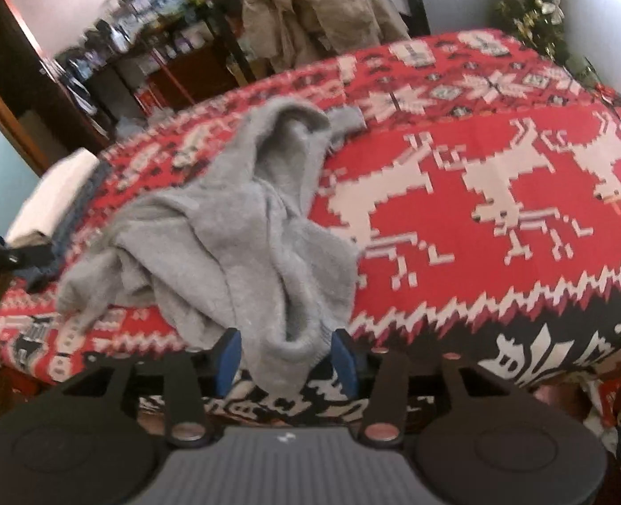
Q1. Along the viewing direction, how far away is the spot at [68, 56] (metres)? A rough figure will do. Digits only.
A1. 1.52

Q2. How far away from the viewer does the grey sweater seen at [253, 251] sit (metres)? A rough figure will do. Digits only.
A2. 0.23

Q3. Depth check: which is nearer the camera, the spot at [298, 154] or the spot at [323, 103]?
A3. spot at [298, 154]

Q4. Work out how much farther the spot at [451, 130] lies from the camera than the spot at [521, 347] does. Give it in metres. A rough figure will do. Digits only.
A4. 0.13

